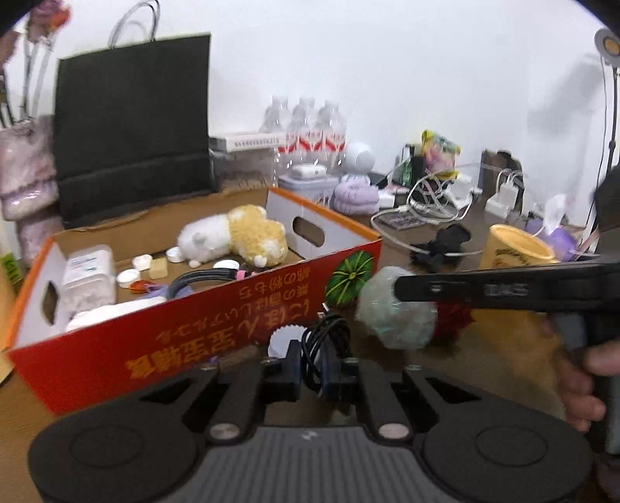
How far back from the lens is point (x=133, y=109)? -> ~0.299 meters
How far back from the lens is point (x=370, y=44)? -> ~0.515 meters
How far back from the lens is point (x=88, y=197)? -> ~0.320 meters
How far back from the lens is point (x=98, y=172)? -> ~0.315 meters
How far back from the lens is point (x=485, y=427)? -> ~0.053 meters
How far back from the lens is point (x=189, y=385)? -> ~0.082 meters
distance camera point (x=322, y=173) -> ~0.504 meters
